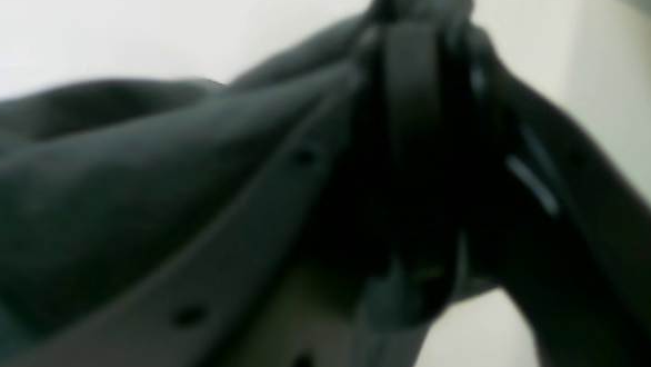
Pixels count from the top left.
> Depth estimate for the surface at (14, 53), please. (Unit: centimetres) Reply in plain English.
It's roughly 41.0cm from the lens.
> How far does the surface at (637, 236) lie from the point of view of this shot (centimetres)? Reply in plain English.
Roughly 6.5cm.
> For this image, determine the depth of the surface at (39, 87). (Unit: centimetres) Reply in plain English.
It's roughly 40.6cm from the lens.
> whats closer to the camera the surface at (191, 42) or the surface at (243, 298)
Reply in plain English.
Should be the surface at (243, 298).
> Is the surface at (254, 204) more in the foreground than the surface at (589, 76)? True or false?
True
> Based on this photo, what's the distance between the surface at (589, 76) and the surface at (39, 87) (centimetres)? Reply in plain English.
Roughly 41.3cm.
